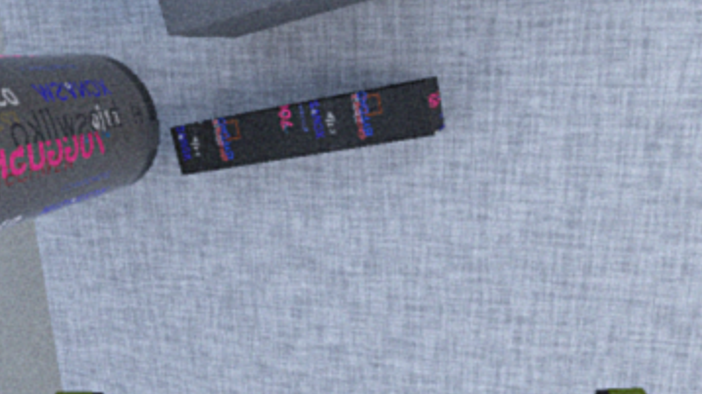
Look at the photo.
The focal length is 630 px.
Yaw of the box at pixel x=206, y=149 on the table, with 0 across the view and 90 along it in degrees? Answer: 11°
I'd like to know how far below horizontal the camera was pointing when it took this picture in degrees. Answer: 69°
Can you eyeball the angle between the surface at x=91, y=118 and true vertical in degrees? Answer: 0°
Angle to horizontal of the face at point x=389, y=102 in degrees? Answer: 0°
